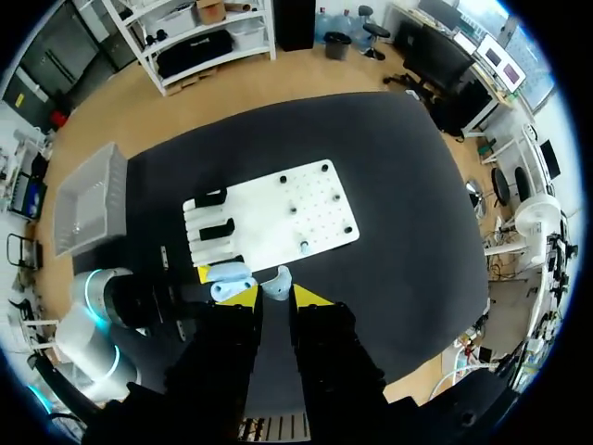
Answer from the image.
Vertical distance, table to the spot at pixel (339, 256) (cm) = 0.0
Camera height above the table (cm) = 33.1
